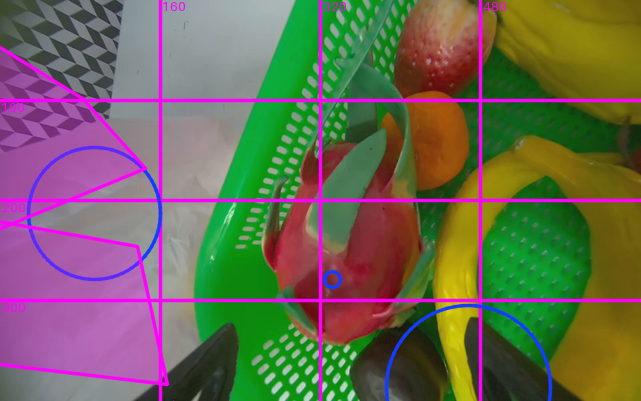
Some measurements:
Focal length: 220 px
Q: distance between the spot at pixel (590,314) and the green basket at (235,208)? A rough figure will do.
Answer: about 21cm
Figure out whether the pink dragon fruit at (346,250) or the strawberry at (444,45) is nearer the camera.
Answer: the pink dragon fruit
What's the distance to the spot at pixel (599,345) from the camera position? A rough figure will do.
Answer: about 11cm
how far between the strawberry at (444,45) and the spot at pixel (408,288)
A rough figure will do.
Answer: about 14cm
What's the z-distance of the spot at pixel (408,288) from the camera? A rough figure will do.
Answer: about 12cm
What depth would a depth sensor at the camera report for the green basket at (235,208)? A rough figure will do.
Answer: about 15cm
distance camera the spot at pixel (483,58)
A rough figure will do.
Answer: about 14cm
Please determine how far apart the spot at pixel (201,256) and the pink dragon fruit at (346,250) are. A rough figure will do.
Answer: about 11cm
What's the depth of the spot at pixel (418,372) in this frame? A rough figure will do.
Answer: about 14cm
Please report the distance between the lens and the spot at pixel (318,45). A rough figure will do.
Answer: about 13cm
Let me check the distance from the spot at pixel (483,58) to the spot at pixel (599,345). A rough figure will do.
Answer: about 16cm
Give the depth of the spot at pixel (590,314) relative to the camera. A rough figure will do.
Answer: about 12cm
